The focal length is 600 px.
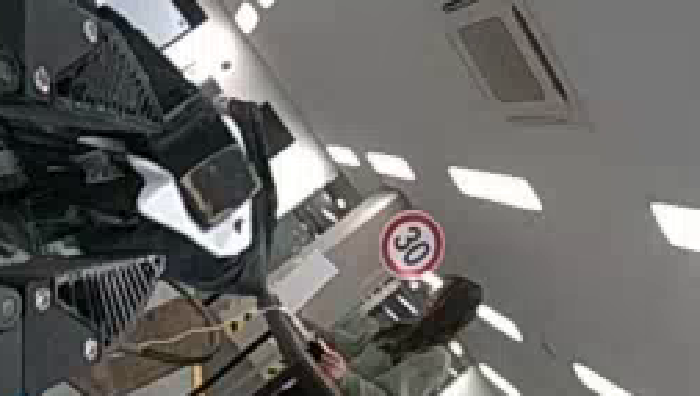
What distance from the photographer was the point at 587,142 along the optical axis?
10.300 ft

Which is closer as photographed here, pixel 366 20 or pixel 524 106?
pixel 524 106

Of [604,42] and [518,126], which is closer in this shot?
[604,42]

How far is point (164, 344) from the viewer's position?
1.74 meters

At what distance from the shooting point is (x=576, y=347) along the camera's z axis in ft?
16.31

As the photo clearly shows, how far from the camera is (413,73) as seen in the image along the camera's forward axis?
4.33m

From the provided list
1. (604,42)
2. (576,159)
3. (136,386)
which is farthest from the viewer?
(576,159)

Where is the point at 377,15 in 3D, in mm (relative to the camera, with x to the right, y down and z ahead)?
(195, -1280, 4177)

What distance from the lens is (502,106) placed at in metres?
3.62

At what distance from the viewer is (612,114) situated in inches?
111.62

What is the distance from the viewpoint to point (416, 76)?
4297 mm

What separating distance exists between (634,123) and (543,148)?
800 millimetres

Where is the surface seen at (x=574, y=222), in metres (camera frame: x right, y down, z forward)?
(1.409, 0.156, 3.761)

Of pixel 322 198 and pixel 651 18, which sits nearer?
pixel 651 18

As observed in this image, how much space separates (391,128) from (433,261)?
1.76 metres

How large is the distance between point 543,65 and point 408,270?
1566 mm

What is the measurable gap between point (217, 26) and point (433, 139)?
3.64 metres

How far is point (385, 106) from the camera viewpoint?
5.14 meters

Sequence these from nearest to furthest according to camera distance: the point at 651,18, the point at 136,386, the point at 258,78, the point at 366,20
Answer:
1. the point at 136,386
2. the point at 651,18
3. the point at 366,20
4. the point at 258,78

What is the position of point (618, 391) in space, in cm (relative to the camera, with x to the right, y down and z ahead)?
(212.8, 153.6, 475.1)

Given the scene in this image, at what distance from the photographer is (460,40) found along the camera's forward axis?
139.03 inches

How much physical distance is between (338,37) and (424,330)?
11.163ft

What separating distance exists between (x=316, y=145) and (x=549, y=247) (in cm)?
388.7
